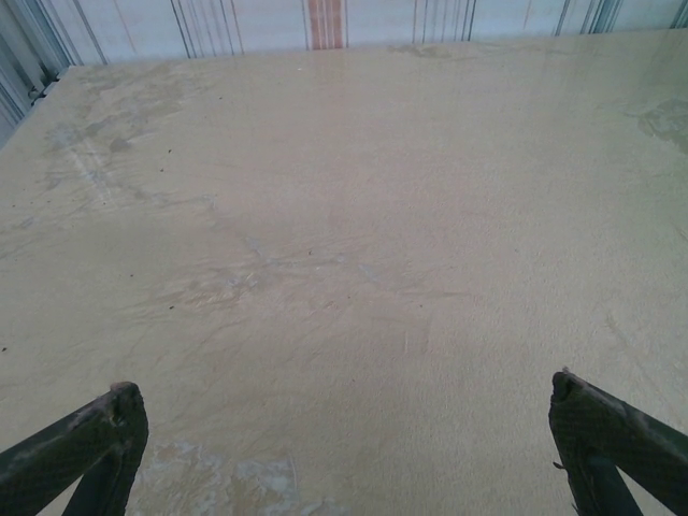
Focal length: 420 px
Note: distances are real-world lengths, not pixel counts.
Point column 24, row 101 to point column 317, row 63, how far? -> 286 mm.
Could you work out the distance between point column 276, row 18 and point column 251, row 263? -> 291 mm.
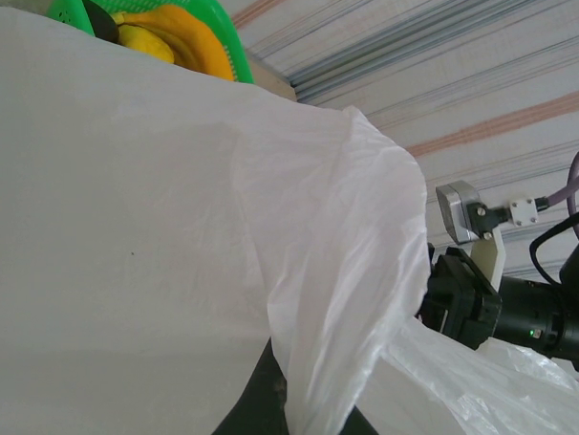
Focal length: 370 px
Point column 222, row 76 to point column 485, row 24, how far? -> 627 mm.
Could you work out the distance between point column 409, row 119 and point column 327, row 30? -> 268 mm.
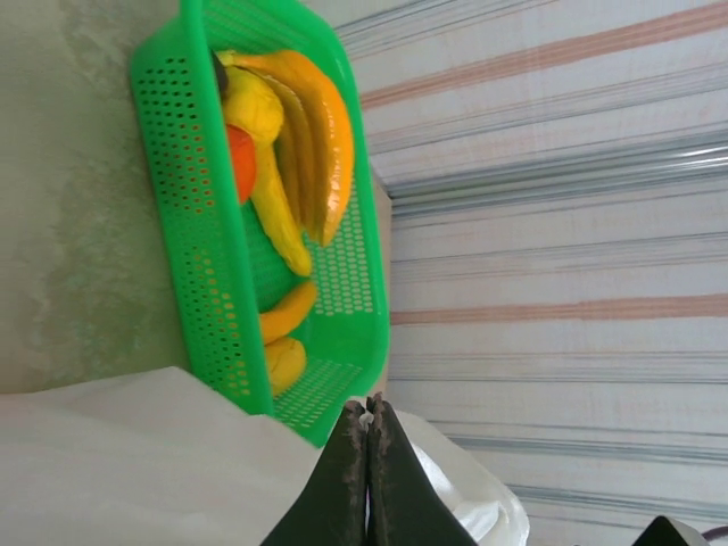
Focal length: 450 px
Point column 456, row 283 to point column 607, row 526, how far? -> 453 mm.
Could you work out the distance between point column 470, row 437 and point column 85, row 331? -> 665 mm.
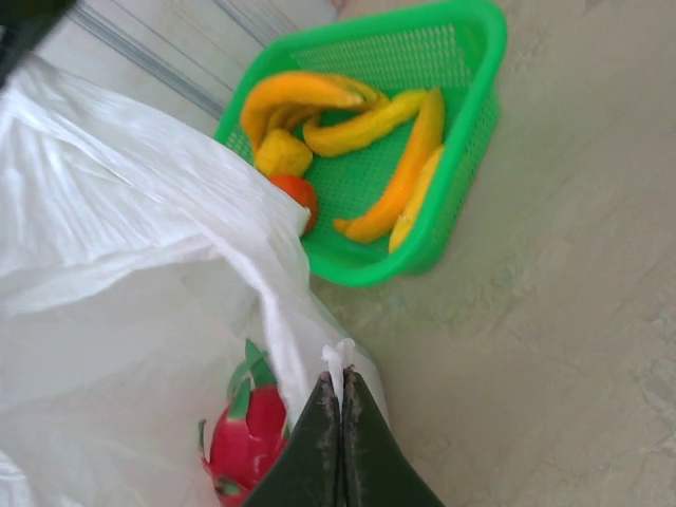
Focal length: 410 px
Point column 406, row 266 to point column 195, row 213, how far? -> 154 mm.
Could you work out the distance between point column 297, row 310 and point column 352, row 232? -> 205 mm.
